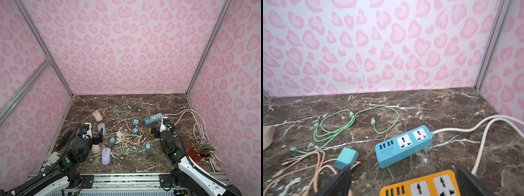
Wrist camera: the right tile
| forward gap from fingertips along the approach axis to the blue power strip at pixel [403, 146] | 15 centimeters. |
